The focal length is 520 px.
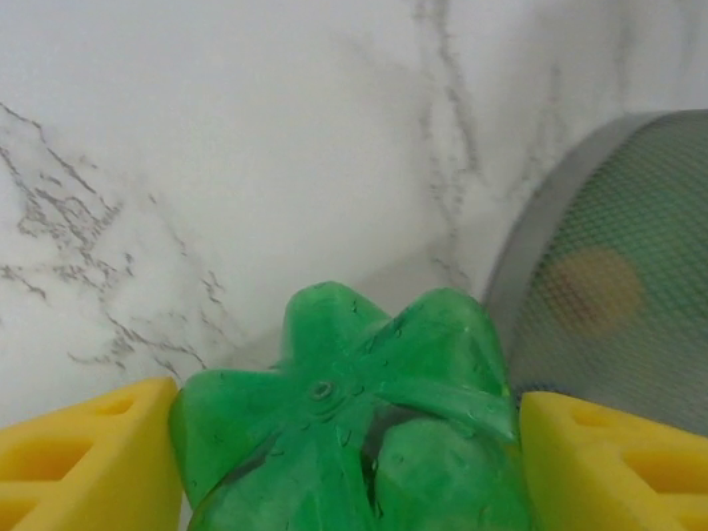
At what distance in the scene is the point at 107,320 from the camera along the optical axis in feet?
0.419

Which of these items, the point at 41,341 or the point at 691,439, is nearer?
the point at 691,439

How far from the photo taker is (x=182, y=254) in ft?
0.440

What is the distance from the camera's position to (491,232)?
7.85 inches

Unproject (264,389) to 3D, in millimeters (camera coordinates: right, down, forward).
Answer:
(-15, 20, 85)

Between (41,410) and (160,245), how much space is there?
0.158ft

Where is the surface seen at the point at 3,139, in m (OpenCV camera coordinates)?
(-0.073, -0.026, 0.106)

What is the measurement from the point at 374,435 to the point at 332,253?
0.089m

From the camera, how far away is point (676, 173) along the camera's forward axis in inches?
6.93

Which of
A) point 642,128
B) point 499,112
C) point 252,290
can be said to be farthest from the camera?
point 642,128

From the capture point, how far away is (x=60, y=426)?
0.075 meters

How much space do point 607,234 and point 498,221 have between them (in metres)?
0.039

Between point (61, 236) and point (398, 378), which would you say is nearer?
point (398, 378)

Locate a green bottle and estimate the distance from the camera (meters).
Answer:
[353, 466], 0.074 meters

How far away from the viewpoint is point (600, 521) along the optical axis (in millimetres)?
65

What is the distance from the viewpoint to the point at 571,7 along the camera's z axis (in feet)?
0.636

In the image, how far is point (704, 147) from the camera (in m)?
0.178
